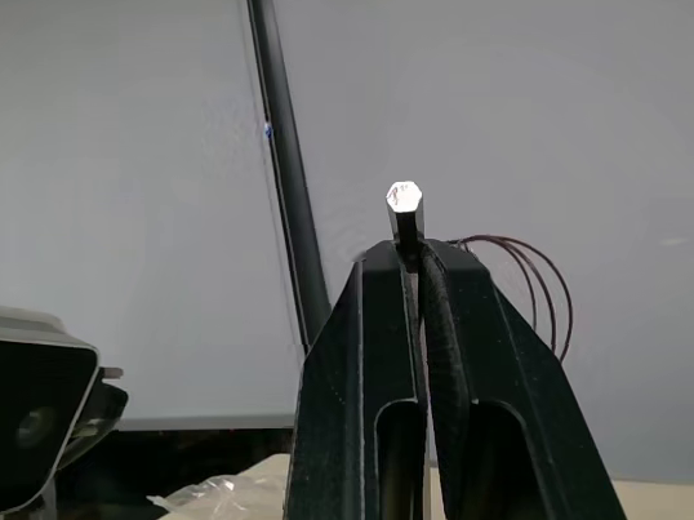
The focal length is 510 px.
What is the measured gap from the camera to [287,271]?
0.844 m

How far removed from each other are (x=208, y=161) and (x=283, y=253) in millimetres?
208

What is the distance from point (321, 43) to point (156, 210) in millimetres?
413

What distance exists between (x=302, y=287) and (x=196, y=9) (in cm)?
50.6

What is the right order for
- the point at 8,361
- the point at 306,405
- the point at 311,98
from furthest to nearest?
the point at 311,98 > the point at 8,361 > the point at 306,405

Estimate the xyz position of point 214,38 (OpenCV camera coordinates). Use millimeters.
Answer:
(-223, -376, 845)

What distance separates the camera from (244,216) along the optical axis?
859 millimetres

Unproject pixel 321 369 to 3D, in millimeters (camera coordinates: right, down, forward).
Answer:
(-3, 14, 66)

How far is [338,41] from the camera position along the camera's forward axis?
77.9cm

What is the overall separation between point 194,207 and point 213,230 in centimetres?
5.5

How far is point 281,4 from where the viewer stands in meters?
0.803

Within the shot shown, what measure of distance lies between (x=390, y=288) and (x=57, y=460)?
11.9 cm

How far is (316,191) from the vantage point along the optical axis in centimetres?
81.4

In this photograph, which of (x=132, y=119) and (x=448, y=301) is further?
(x=132, y=119)

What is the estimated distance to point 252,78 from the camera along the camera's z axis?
0.834 meters

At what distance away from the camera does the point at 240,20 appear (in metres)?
0.829

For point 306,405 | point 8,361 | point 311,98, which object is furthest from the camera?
point 311,98

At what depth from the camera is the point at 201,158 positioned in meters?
0.874

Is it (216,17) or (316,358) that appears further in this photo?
(216,17)

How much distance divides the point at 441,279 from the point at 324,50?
0.786 metres

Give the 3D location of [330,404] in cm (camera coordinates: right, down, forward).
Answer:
(-0.2, 1.7, 6.2)

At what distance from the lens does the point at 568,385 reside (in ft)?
0.209

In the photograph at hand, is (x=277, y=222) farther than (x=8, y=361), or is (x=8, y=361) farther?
(x=277, y=222)
